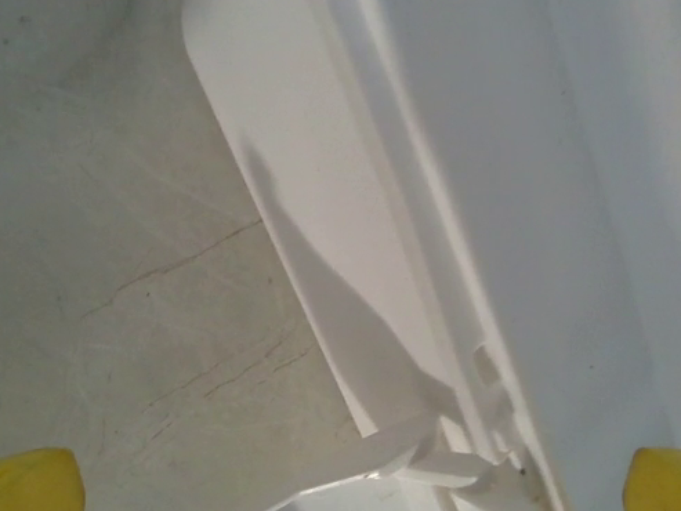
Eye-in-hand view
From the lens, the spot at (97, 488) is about 4.6 inches away.
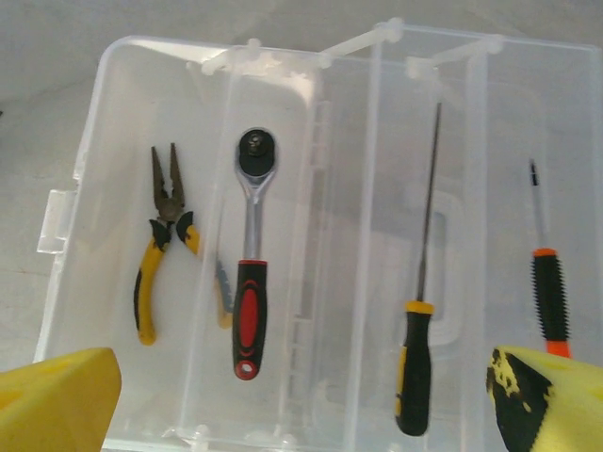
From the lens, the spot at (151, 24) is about 13.5 inches away.
